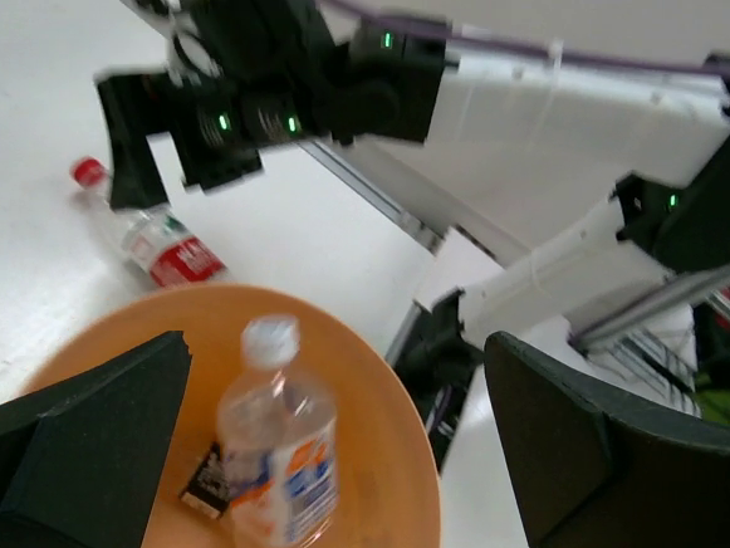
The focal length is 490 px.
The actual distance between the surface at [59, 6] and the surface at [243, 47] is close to 0.546 meters.
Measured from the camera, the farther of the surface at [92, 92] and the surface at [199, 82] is the surface at [92, 92].
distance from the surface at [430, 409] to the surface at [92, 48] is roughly 0.658 meters
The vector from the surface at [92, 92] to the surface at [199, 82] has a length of 0.348 meters.
